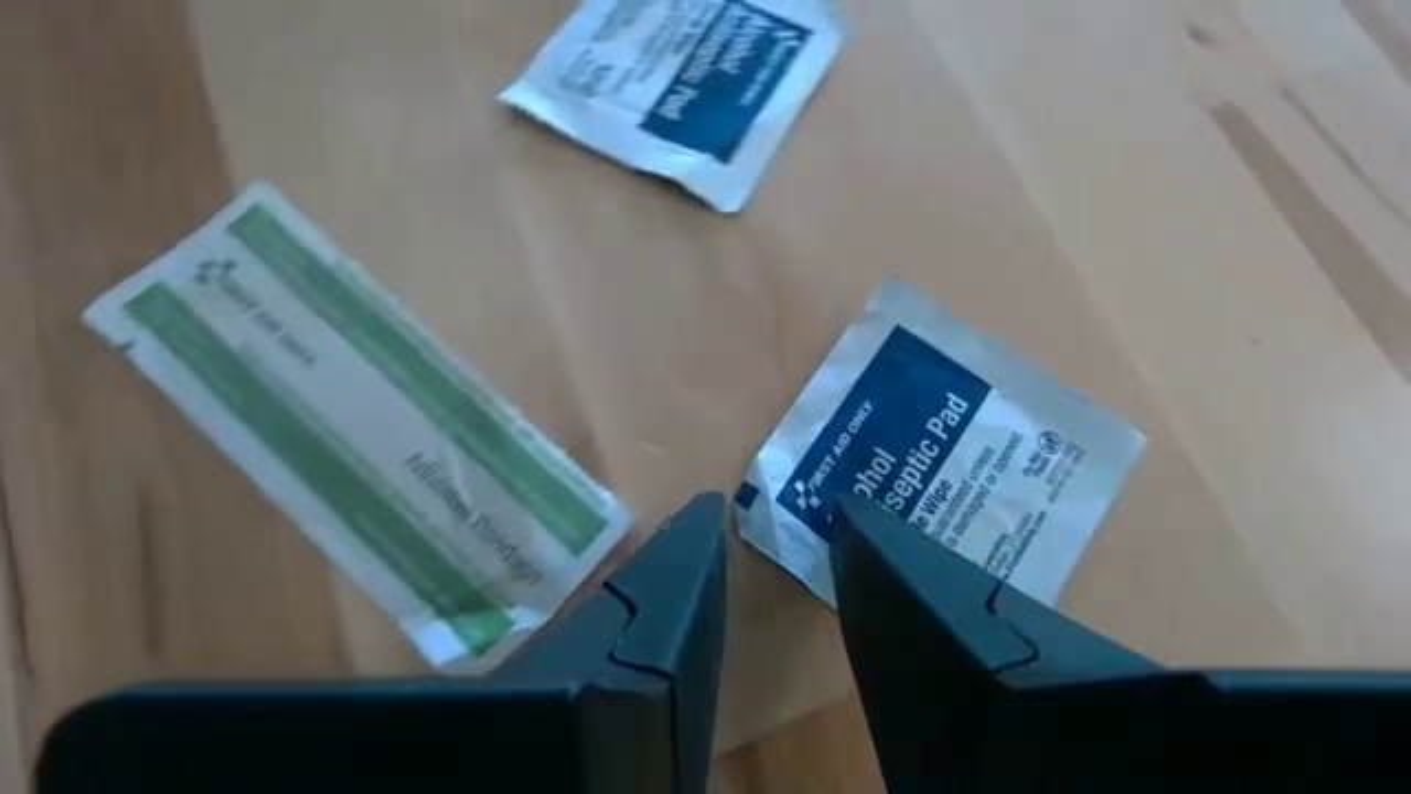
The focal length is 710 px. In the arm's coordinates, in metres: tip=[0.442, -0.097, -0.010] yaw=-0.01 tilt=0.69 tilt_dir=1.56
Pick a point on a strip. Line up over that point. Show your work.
Strip: pixel (364, 420)
Going straight down, the gripper lands at: (787, 525)
Error right in the picture ≈ -0.068 m
Error up in the picture ≈ 0.016 m
Picture right, in the arm's axes = (cos(yaw), sin(yaw)) = (cos(-0.01), sin(-0.01)) = (1.000, -0.010)
Picture up, in the arm's axes = (-sin(yaw), cos(yaw)) = (0.010, 1.000)
Move = error right × picture right + error up × picture up = -0.068 × (1.000, -0.010) + 0.016 × (0.010, 1.000) = (-0.068, 0.017) m
New position = tip + move = (0.442, -0.097) + (-0.068, 0.017) = (0.374, -0.080) m
Distance to move = √((-0.068)² + 0.017²) = 0.070 m
Lined up to begin with (within 0.02 m)? 0.070 ≥ 0.02, so no
